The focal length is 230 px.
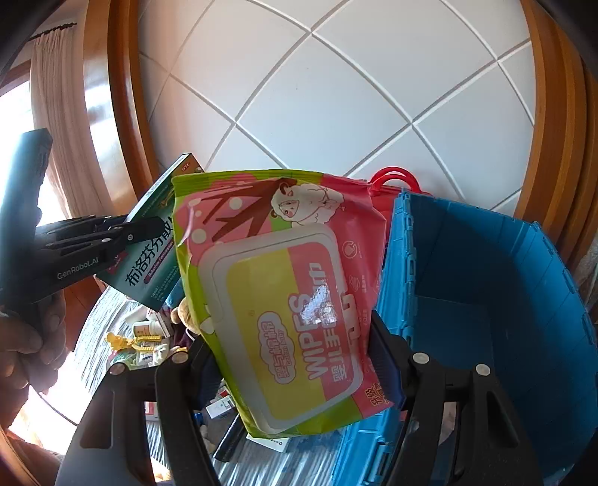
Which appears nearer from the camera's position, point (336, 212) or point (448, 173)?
point (336, 212)

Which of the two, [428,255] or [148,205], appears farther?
[428,255]

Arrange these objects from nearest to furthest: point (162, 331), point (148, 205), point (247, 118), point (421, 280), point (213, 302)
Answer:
point (213, 302) < point (148, 205) < point (162, 331) < point (421, 280) < point (247, 118)

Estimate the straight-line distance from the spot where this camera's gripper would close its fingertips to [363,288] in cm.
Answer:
4.5

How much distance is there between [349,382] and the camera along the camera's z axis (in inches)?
3.82

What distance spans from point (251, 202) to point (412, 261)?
0.834ft

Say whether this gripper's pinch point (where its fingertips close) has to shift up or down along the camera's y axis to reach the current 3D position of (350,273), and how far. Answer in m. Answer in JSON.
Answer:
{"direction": "up", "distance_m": 0.028}

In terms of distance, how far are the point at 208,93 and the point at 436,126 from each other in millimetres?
790

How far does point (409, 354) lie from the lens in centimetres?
7.6

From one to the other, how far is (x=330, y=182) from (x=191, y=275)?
68mm

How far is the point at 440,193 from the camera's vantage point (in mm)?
652

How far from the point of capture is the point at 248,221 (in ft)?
0.29

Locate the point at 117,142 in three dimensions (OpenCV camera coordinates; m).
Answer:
(-0.818, -0.499, 0.705)

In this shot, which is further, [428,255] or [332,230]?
[428,255]

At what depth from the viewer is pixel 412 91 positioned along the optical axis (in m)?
0.49

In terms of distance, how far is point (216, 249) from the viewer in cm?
8.3

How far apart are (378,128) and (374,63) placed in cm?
21.3

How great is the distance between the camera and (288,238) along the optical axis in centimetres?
9.1

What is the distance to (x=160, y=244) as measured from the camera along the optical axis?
0.19 meters

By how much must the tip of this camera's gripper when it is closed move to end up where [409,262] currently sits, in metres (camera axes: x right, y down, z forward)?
(0.143, -0.025, 0.147)

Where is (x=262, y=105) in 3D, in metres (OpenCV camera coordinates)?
(-0.121, -0.494, 0.651)

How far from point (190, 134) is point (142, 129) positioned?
0.776 ft

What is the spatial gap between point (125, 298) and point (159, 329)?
0.983 ft

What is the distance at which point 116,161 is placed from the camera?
774 mm

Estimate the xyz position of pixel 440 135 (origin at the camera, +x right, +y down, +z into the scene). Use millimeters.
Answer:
(437, -364, 539)

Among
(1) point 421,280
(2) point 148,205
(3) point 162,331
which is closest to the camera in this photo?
(2) point 148,205

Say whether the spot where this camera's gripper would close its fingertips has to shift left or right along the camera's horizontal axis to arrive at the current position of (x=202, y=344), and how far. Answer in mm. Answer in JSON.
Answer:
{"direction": "left", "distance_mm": 40}
